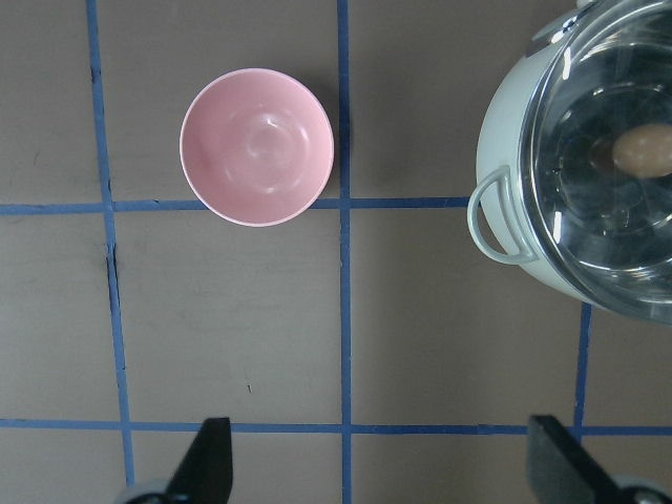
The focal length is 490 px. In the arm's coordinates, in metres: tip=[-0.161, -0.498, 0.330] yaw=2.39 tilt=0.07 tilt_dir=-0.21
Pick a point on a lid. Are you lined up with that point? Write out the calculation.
Lid: at (595, 142)
Where the gripper would land: (370, 265)
Error right in the image ≈ 0.192 m
Error up in the image ≈ 0.112 m
Image right, in the arm's axes = (cos(yaw), sin(yaw)) = (cos(2.39), sin(2.39)) = (-0.731, 0.683)
Image up, in the arm's axes = (-sin(yaw), cos(yaw)) = (-0.683, -0.731)
Move = error right × image right + error up × image up = 0.192 × (-0.731, 0.683) + 0.112 × (-0.683, -0.731) = (-0.217, 0.049) m
Target = tip + move = (-0.161, -0.498) + (-0.217, 0.049) = (-0.378, -0.449) m
Distance to move = √((-0.217)² + 0.049²) = 0.222 m
Lined up (within 0.02 m)? 0.222 ≥ 0.02, so no
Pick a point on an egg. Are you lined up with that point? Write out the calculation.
Egg: at (643, 151)
Where the gripper would land: (370, 265)
Error right in the image ≈ 0.218 m
Error up in the image ≈ 0.102 m
Image right, in the arm's axes = (cos(yaw), sin(yaw)) = (cos(2.39), sin(2.39)) = (-0.731, 0.683)
Image up, in the arm's axes = (-sin(yaw), cos(yaw)) = (-0.683, -0.731)
Move = error right × image right + error up × image up = 0.218 × (-0.731, 0.683) + 0.102 × (-0.683, -0.731) = (-0.229, 0.074) m
Target = tip + move = (-0.161, -0.498) + (-0.229, 0.074) = (-0.390, -0.424) m
Distance to move = √((-0.229)² + 0.074²) = 0.241 m
Lined up (within 0.02 m)? 0.241 ≥ 0.02, so no
